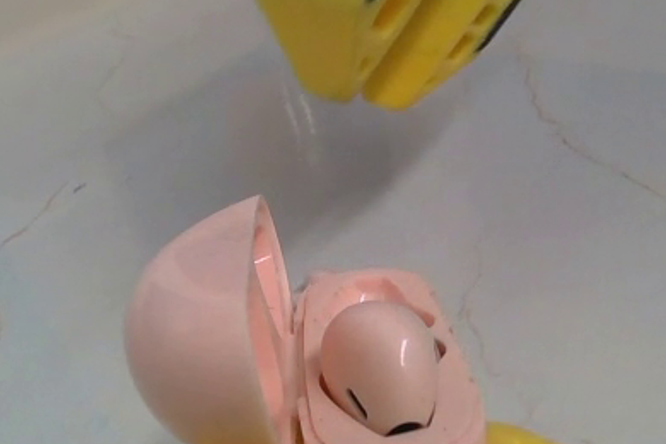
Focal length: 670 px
<question>Would it be false to say the lid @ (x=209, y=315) is to the left of the small pink earbud @ (x=379, y=352) from the camera's view?</question>
<answer>no</answer>
<question>To carry something from the lid over to the small pink earbud @ (x=379, y=352), which direction in the camera image does the arm travel, left or right?</question>
<answer>right</answer>
<question>To bring the pale pink charging case @ (x=224, y=352) to the middle of the view, should the viewport pan left or right?</question>
<answer>left</answer>
